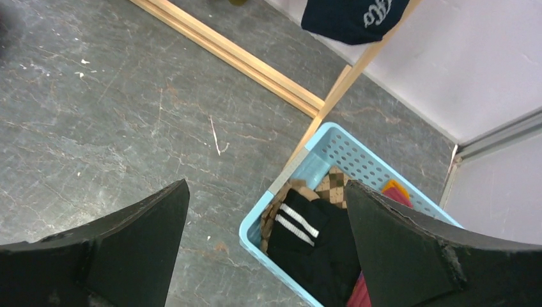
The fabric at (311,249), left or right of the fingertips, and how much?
2.2 in to the right
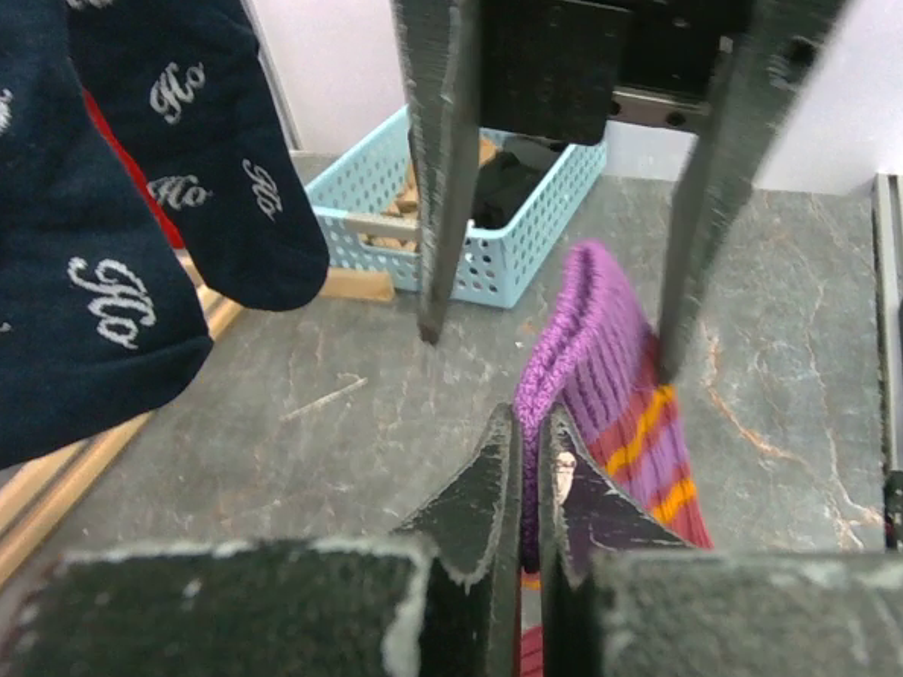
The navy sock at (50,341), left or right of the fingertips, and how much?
5.6 in to the left
